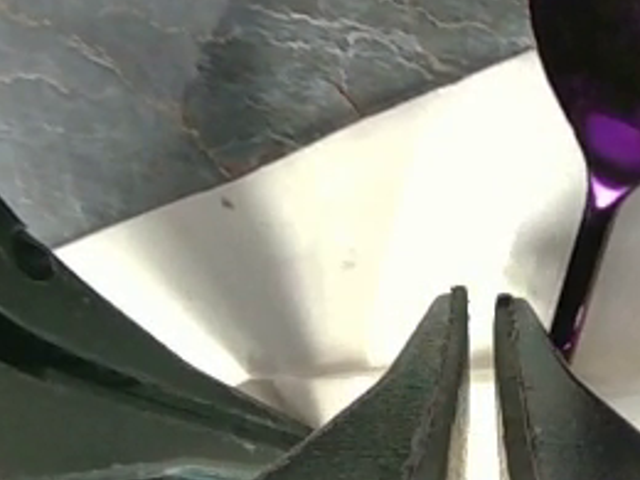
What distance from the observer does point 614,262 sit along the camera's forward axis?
0.441 ft

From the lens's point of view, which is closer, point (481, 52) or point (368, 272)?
point (481, 52)

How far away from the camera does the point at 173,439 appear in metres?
0.167

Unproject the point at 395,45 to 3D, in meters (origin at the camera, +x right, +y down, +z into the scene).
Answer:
(0.012, -0.031, 0.151)

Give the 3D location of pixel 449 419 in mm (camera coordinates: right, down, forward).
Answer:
(14, 19, 102)

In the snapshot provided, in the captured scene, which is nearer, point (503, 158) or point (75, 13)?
point (503, 158)

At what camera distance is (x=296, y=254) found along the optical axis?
188mm

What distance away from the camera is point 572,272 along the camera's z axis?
140 millimetres

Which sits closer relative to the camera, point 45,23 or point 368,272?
point 368,272

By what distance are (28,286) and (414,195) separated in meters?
0.061

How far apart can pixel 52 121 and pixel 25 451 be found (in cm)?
9.4

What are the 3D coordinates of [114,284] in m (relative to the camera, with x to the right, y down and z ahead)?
(-0.045, 0.010, 0.230)

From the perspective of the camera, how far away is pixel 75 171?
21.8cm

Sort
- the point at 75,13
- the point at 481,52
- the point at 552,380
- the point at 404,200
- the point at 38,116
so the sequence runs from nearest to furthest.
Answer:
the point at 552,380
the point at 481,52
the point at 404,200
the point at 75,13
the point at 38,116

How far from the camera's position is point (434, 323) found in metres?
0.134

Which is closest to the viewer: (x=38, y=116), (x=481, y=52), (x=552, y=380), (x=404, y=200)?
(x=552, y=380)

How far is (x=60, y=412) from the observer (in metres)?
0.147

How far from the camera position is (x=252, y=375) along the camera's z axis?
8.44 inches

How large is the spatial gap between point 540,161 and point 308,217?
5.2 cm

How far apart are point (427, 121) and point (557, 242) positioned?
0.093 feet

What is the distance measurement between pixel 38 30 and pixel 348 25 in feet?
0.255

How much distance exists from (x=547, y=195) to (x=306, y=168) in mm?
48

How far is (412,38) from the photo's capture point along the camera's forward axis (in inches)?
5.85
